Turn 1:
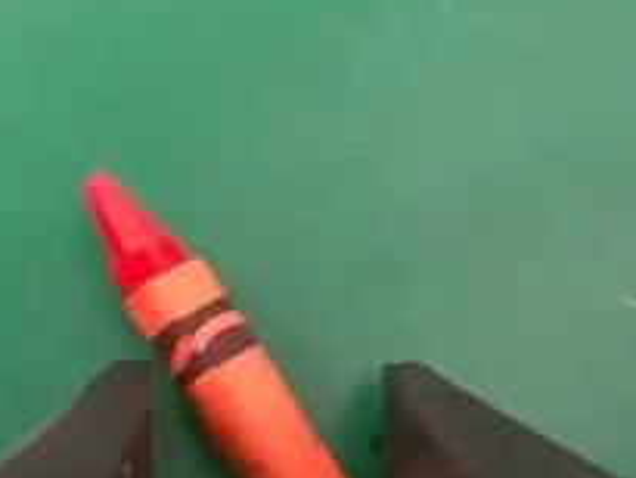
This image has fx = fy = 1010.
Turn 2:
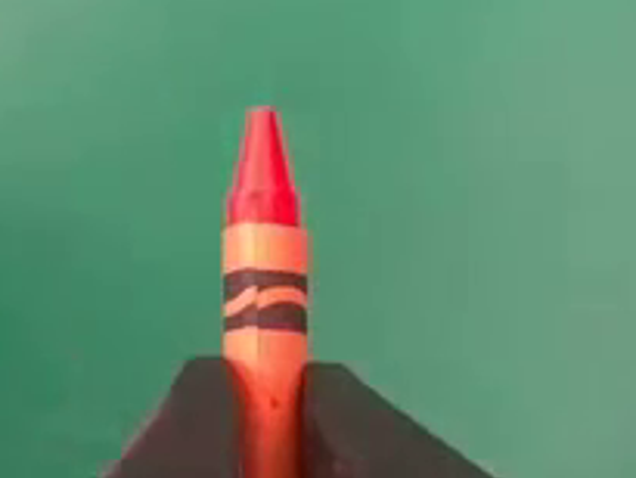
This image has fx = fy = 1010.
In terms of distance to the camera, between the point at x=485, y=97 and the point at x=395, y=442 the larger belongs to the point at x=485, y=97.
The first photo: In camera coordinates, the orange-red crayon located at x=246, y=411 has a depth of 10.4 cm.
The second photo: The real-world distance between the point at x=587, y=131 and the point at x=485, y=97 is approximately 2.8 cm.
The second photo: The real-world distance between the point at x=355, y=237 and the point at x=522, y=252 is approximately 4.3 cm.
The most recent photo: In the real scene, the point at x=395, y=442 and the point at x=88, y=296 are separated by 19.9 cm, point to point.
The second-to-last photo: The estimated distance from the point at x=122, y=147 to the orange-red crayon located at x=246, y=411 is 3.3 cm.
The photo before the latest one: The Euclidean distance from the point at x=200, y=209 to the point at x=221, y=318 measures 1.4 cm.
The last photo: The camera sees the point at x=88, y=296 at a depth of 27.3 cm.
